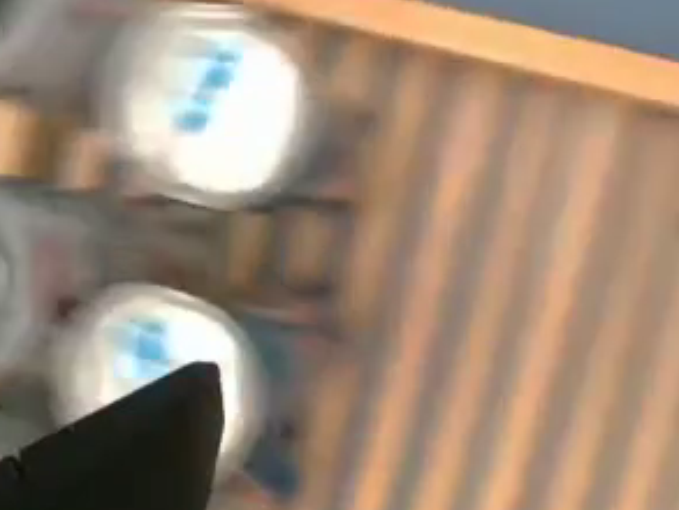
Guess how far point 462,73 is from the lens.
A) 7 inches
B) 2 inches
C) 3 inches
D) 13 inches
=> D
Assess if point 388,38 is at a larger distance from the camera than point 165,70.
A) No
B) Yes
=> B
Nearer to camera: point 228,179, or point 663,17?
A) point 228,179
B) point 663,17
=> A
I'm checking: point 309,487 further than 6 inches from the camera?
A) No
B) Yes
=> B
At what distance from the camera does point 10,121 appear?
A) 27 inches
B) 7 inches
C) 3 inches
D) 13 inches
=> D
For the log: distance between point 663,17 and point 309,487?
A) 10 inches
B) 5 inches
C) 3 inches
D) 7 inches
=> A
